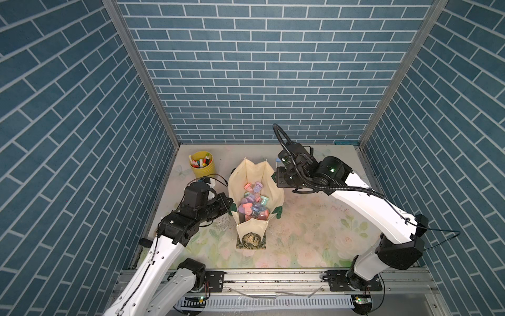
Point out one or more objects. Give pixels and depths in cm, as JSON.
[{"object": "pink hourglass", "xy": [247, 186], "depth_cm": 97.2}, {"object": "purple hourglass lying far", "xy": [257, 186], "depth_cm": 95.2}, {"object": "aluminium base rail", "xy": [233, 293], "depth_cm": 73.5}]
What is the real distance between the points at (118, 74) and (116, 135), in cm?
24.4
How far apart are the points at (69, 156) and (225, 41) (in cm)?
68.3
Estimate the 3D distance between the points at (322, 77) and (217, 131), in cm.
66.6
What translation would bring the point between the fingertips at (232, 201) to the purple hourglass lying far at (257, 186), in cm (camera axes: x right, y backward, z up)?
8.8, -21.0, 3.2
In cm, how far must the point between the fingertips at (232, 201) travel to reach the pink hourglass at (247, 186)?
23.6
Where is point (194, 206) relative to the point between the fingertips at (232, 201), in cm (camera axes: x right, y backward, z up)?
-7.4, 20.8, 3.0
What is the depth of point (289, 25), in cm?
77.3
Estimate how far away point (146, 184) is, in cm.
94.2
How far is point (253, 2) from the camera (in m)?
0.715
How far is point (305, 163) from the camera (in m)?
0.482
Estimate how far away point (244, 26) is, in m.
0.774
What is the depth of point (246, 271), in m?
0.787
